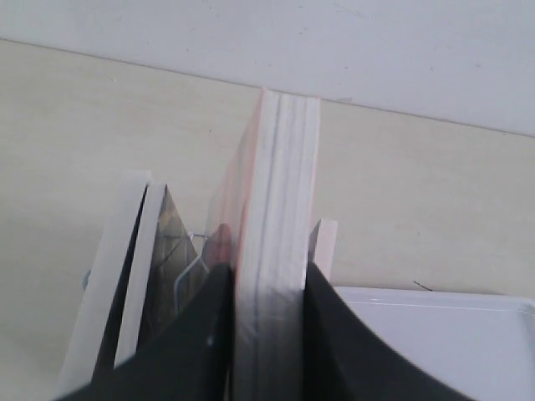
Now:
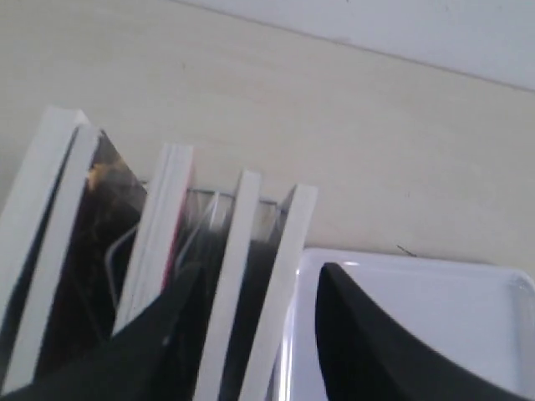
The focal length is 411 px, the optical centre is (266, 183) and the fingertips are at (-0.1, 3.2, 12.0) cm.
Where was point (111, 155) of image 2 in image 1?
[171, 205]
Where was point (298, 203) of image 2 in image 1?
[322, 235]
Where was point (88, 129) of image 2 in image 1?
[153, 184]
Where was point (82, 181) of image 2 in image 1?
[155, 225]
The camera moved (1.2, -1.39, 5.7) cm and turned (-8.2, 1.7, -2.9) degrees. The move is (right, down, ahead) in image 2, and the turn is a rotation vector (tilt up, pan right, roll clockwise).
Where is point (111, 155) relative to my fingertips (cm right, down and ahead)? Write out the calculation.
In image 1: (171, 205)
Lens distortion: small
Corrected for the turn = (171, 205) rotated by (8.2, -1.7, 2.9) degrees = (158, 141)
Disparity in x = 158 − 111 = 47 px
Pixels from centre = 158 − 266 = -108 px
Depth = (focal length × move right − pixels from centre × move ahead) / disparity = (411 × 1.2 − (-108) × 5.7) / 47 = (493.2 − (-615.6)) / 47 = 1108.8 / 47 = 23.6 cm
Right of the camera = (x − centre x) × depth / focal length = (111 − 266) × 23.6 / 411 = -8.9 cm
Down from the camera = (y − centre y) × depth / focal length = (155 − 183) × 23.6 / 411 = -1.6 cm
From the fingertips = (right, down, depth) − fingertips = (-8.9, -1.6, 23.6) − (-0.1, 3.2, 12.0) = (-8.8, -4.8, 11.6) cm
Would the fingertips close on that exact spot? no
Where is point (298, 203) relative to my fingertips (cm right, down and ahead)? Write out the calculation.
In image 1: (322, 235)
Lens distortion: small
Corrected for the turn = (322, 235) rotated by (8.2, -1.7, 2.9) degrees = (308, 178)
Disparity in y = 178 − 203 = -25 px
Pixels from centre = 178 − 183 = -5 px
Depth = (focal length × move down − pixels from centre × move ahead) / disparity = (411 × (-1.39) − (-5) × 5.7) / (-25) = (-571.29 − (-28.5)) / (-25) = -542.79 / (-25) = 21.7 cm
Right of the camera = (x − centre x) × depth / focal length = (298 − 266) × 21.7 / 411 = 1.7 cm
Down from the camera = (y − centre y) × depth / focal length = (203 − 183) × 21.7 / 411 = 1.1 cm
From the fingertips = (right, down, depth) − fingertips = (1.7, 1.1, 21.7) − (-0.1, 3.2, 12.0) = (1.8, -2.1, 9.7) cm
Would the fingertips close on that exact spot? no
